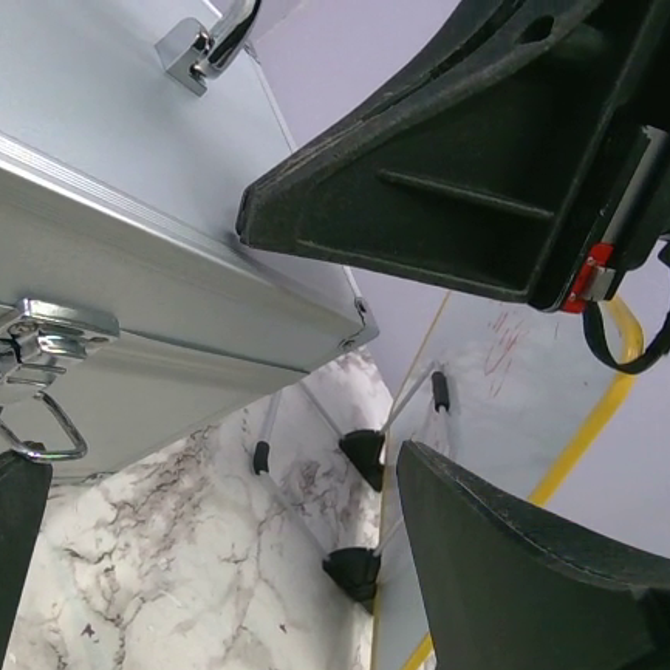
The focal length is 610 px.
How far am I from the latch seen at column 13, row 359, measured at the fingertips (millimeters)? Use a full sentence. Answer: Measured from the fingertips, the latch seen at column 13, row 359 is 55 millimeters away.
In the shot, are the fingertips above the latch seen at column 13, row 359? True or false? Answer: False.
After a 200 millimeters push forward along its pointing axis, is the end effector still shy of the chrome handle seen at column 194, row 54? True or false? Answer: false
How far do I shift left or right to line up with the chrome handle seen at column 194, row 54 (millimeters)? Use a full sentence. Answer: Measured sideways from the fingers, the position of the chrome handle seen at column 194, row 54 is 10 millimeters to the left.
